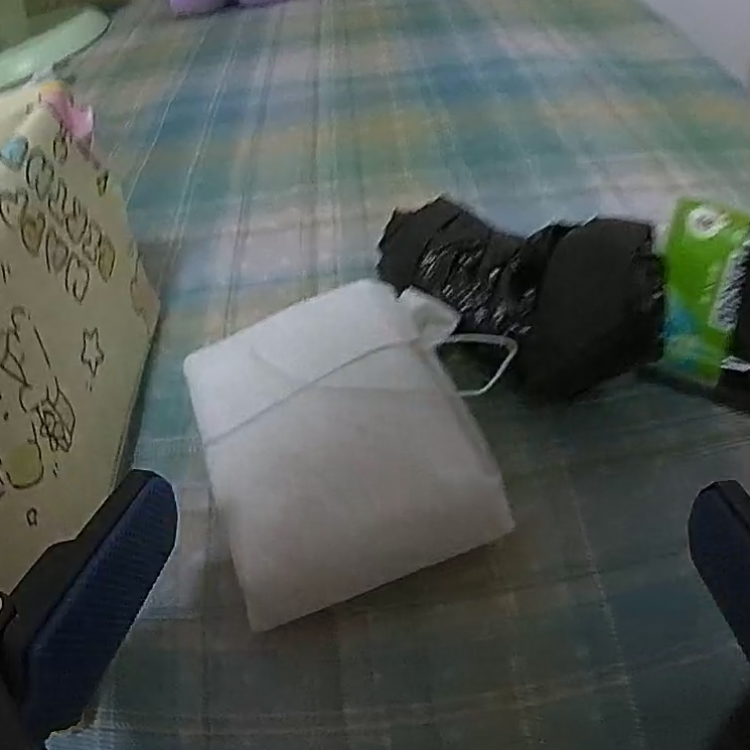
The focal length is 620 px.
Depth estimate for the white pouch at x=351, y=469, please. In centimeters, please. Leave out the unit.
14.7
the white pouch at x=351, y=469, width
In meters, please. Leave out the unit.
0.070
